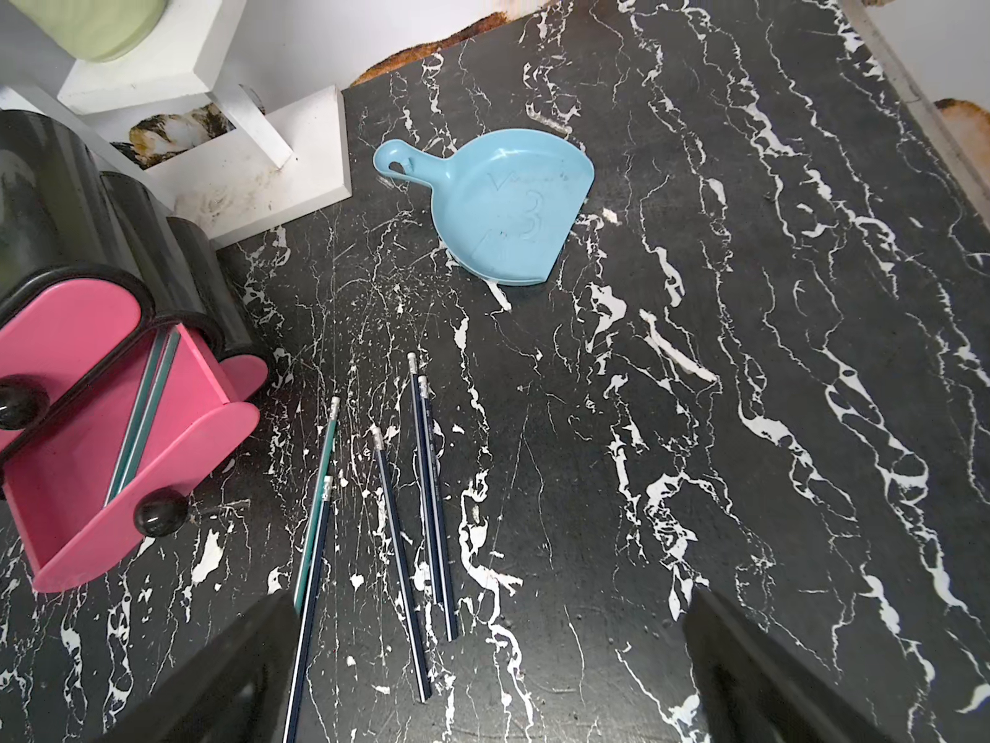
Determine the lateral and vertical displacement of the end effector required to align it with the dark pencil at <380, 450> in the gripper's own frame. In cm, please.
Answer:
Move 9.6 centimeters left and 11.7 centimeters down.
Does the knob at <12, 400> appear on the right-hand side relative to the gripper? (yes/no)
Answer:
No
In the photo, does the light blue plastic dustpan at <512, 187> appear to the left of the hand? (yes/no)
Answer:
No
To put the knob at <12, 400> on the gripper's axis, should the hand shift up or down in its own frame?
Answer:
Shift down.
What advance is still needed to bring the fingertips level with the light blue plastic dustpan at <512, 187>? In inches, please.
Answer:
14.3 inches from the fingertips.
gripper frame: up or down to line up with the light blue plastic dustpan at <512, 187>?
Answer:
Move the gripper up.
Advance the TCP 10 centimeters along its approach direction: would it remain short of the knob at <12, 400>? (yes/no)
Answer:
Yes
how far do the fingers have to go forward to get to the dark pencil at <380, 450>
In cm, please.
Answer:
22.0 centimeters.
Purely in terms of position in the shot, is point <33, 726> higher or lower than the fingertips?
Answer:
Point <33, 726> is lower in the shot.
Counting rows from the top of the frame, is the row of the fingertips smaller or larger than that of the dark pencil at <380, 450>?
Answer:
The row number is larger for the fingertips.
